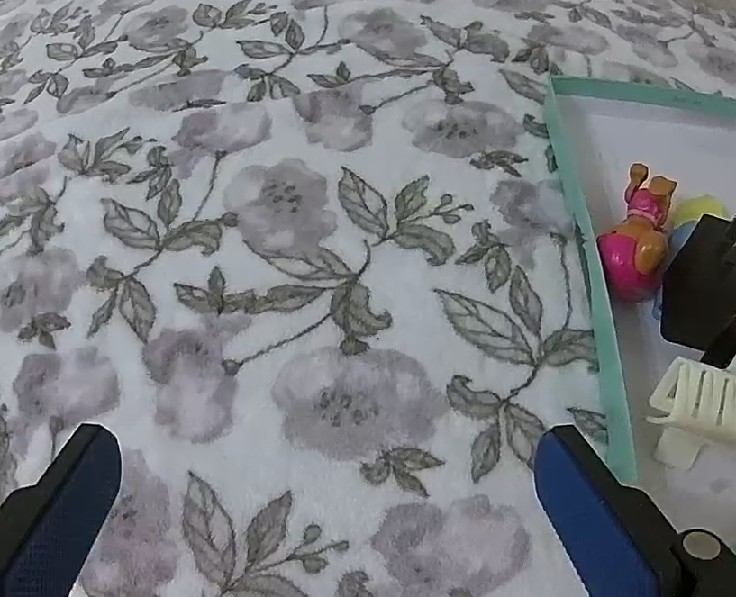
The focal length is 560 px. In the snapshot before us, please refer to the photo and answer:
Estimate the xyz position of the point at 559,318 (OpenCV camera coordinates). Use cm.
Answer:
(10.0, 1.1, 27.8)

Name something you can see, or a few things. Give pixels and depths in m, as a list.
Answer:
- flowered blanket [146,292]: 0.289 m

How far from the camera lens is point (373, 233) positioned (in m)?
0.307

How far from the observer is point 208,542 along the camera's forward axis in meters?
0.222

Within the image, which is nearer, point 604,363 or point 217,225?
point 604,363

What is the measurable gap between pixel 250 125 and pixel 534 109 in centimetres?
19.6

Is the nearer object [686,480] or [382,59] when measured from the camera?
[686,480]

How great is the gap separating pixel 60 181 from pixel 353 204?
20.6 cm

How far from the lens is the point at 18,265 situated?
30.1 cm

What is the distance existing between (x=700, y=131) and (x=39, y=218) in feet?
1.555

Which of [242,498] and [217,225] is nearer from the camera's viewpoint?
[242,498]

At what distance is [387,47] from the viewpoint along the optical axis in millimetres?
395

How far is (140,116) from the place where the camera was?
359mm

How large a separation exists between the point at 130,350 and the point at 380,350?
0.130 m

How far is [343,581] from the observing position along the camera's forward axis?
0.704ft

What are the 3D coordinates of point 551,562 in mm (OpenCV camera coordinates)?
(82, 116, 215)

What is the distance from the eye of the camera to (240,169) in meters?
0.334

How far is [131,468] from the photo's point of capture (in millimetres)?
238
